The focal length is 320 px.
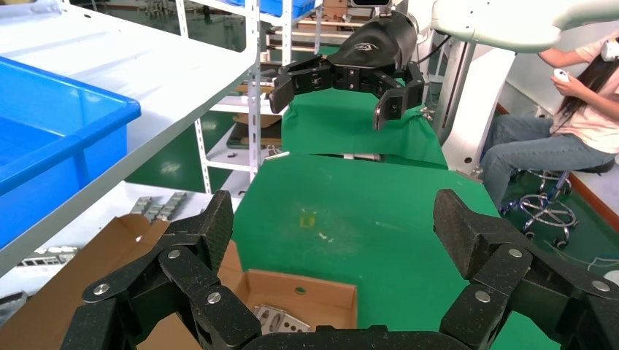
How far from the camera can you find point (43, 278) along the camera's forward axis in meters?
0.638

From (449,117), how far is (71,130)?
1.828 meters

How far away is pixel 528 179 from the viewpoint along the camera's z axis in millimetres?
2279

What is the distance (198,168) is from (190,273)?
2144mm

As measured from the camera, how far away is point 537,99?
2.804m

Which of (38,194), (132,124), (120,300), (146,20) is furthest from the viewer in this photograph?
(146,20)

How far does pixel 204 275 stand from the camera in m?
0.095

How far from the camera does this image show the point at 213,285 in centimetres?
9.2

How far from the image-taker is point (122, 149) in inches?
13.21

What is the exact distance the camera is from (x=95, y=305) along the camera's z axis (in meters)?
0.084

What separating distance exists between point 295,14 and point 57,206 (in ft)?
4.177

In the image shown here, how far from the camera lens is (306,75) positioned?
33.6cm

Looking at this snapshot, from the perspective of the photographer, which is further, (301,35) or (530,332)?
(301,35)

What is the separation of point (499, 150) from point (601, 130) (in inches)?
16.90

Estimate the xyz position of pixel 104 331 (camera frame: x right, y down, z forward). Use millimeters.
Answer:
(-50, 37, 77)

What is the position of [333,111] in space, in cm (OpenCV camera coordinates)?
(9.5, -28.3, 132.5)

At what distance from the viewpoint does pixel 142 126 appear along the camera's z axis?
408 mm

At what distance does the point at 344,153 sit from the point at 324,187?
655 mm

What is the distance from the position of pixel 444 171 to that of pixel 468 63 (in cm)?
110.0

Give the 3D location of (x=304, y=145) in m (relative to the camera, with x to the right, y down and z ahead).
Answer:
(-0.028, -0.148, 1.406)

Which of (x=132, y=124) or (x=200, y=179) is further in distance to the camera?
(x=200, y=179)

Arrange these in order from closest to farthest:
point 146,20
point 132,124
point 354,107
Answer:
point 132,124 < point 354,107 < point 146,20
